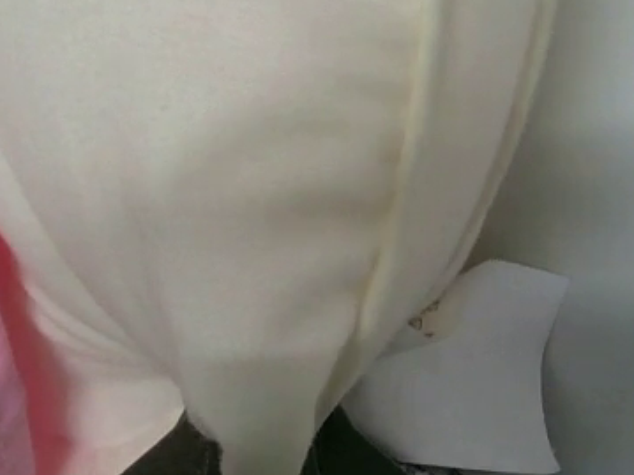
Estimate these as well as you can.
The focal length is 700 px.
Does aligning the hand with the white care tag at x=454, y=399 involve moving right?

Yes

